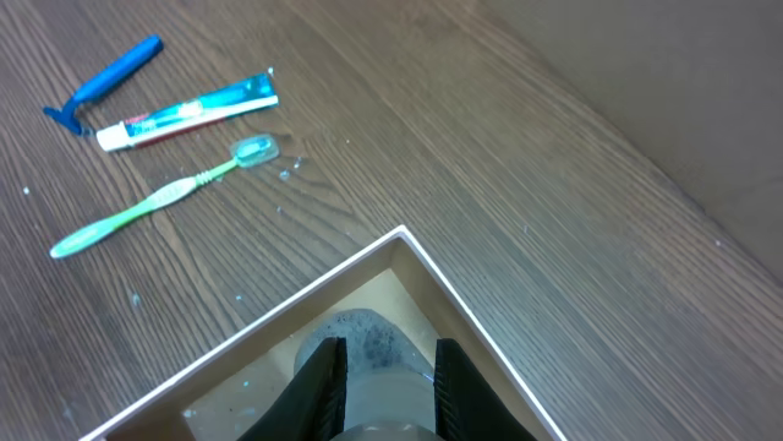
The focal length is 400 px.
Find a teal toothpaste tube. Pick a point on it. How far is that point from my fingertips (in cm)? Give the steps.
Where the fingertips would meet: at (387, 364), depth: about 9.5 cm
Teal toothpaste tube: at (248, 96), depth: about 35.3 cm
Forward = object depth - fingertip depth = 35.3 - 9.5 = 25.8 cm
Right of the fingertips: about -12.4 cm
Down from the fingertips: about -14.4 cm
Distance = sqrt(forward^2 + right^2 + down^2) = sqrt(25.8^2 + (-12.4)^2 + (-14.4)^2) = 32.0 cm
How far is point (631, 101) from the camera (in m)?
0.350
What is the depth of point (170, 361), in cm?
28.6
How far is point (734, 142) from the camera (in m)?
0.301
